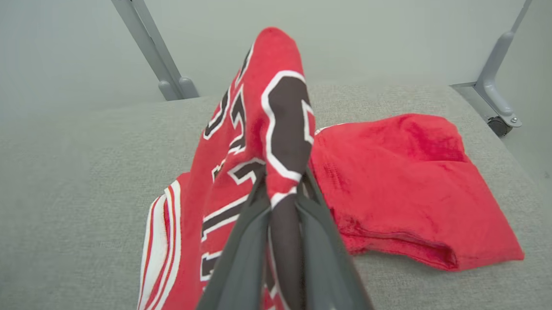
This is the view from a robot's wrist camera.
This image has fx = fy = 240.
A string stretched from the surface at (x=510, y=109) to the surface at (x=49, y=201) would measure 111.7 centimetres.
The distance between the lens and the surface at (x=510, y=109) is 71.1 centimetres.
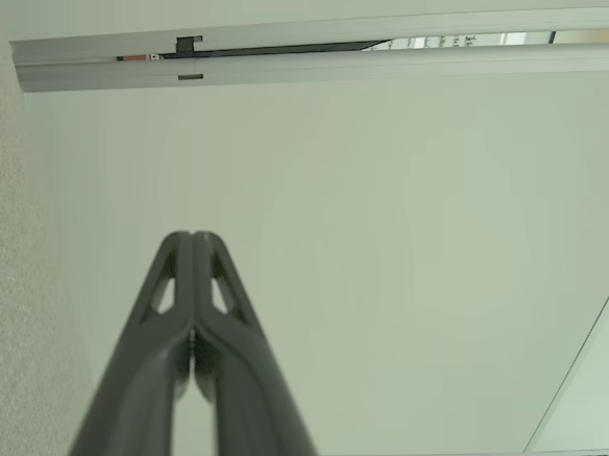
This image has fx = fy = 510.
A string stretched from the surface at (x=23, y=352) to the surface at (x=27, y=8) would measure 50.6 centimetres.
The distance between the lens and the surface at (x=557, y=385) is 117.4 centimetres.
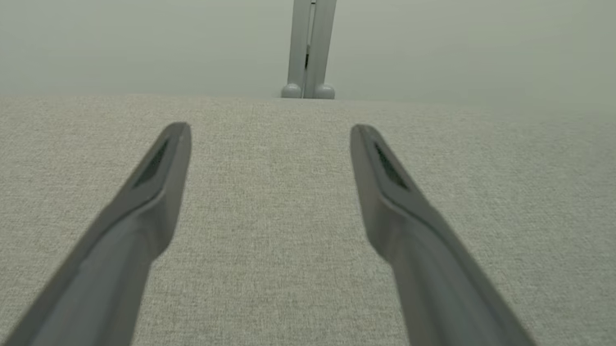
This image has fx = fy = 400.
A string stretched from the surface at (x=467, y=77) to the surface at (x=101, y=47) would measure 73.1 centimetres.
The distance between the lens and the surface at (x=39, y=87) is 70.0 centimetres.
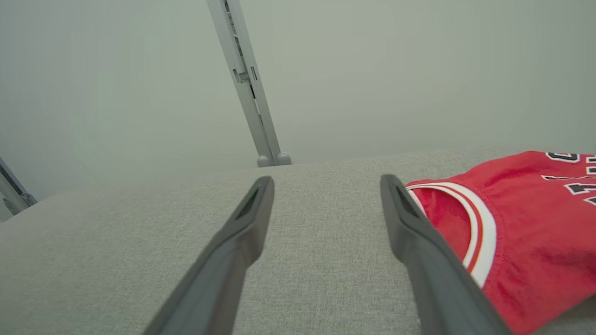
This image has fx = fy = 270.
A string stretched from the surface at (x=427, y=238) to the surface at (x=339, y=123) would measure 71.2 centimetres.
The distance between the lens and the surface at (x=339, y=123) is 76.6 centimetres.
